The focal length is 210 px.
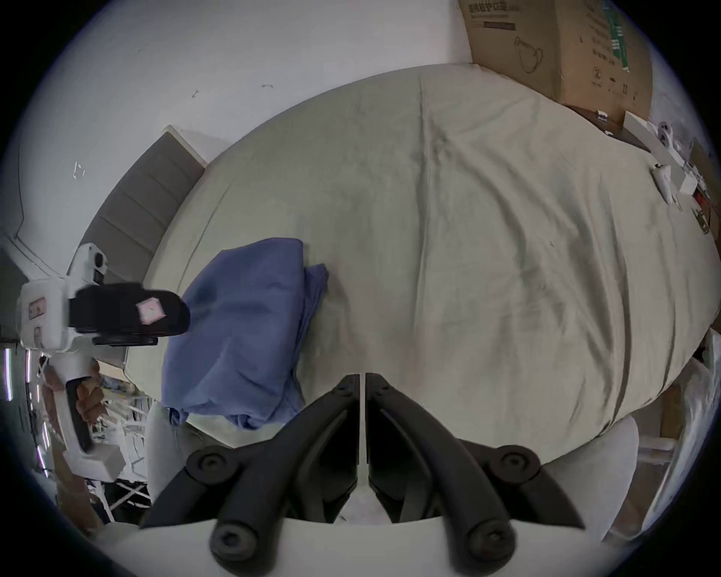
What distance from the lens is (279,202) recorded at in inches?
12.10

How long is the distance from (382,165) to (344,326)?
0.723ft

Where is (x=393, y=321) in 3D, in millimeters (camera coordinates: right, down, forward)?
(26, 26, 166)

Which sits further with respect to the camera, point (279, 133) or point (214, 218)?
point (279, 133)

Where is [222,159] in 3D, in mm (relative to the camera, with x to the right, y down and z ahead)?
(-641, -598, 733)

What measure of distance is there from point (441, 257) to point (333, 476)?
170 millimetres

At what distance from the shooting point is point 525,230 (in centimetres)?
15.4

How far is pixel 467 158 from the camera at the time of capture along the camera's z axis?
8.39 inches

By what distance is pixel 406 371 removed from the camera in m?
0.146

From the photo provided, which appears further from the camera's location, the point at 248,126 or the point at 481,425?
the point at 248,126

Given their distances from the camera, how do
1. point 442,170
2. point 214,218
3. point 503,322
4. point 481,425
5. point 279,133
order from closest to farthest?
point 481,425
point 503,322
point 442,170
point 214,218
point 279,133

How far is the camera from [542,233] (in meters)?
0.146

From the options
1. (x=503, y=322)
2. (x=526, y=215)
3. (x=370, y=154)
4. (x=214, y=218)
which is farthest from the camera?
(x=214, y=218)

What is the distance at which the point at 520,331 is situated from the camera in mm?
126

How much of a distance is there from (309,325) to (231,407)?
111 millimetres

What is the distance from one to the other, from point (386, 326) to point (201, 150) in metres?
1.411

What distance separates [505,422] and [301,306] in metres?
0.187

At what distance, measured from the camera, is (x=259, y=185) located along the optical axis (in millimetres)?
372

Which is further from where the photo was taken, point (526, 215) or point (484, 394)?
point (526, 215)

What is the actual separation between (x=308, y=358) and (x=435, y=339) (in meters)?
0.108

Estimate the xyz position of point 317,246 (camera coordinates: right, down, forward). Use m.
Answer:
(-0.048, -0.047, 0.232)

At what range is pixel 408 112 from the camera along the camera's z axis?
1.050ft

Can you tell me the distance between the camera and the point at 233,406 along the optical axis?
154 millimetres
